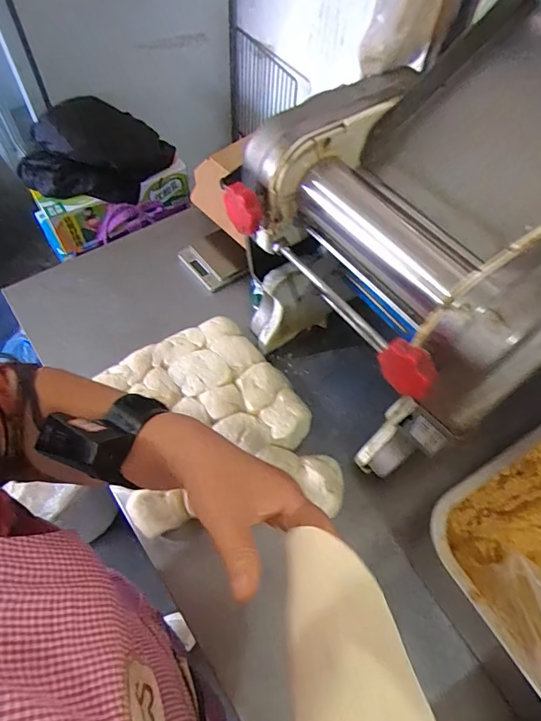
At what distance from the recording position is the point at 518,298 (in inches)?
11.95

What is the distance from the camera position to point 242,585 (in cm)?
25.8

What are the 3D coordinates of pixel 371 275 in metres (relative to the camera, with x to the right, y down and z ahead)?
(0.093, -0.078, 0.404)

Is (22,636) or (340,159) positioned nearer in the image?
(22,636)

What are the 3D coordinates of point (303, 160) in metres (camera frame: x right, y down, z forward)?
(0.029, -0.178, 0.392)

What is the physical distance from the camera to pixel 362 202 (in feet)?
1.351

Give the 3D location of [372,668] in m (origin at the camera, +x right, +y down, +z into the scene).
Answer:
(0.043, 0.131, 0.186)

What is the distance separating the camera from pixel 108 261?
2.473ft

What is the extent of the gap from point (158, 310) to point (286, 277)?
0.314m

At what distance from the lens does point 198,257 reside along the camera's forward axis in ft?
2.505

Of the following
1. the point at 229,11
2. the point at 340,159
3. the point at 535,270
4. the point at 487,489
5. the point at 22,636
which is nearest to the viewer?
the point at 22,636

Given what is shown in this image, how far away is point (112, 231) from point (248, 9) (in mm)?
719

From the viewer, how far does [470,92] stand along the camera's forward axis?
0.430 meters

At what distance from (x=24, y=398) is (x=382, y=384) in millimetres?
469

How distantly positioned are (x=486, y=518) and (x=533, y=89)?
46.1 centimetres

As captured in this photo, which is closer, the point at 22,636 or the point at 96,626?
the point at 22,636

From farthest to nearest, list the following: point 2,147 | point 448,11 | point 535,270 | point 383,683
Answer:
point 2,147 > point 448,11 > point 535,270 > point 383,683

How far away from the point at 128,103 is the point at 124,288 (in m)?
0.878

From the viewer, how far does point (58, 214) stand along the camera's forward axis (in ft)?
3.203

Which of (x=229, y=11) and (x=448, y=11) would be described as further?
(x=229, y=11)

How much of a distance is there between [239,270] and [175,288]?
11.7 cm

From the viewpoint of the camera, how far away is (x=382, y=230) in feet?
1.323

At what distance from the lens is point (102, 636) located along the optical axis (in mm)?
278
